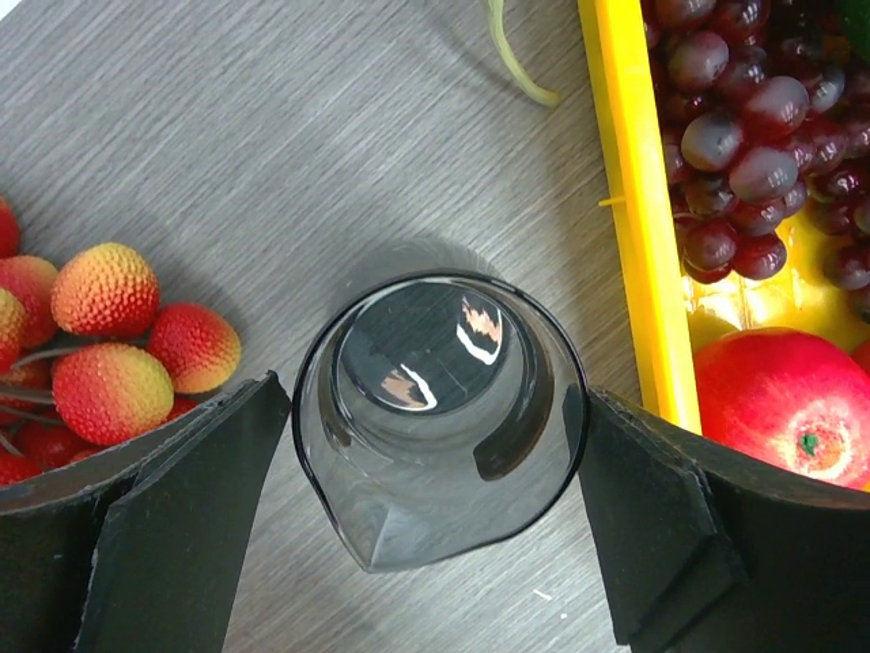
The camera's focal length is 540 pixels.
Tell the distance of the fingers tips to the yellow tray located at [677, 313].
Answer:
106 millimetres
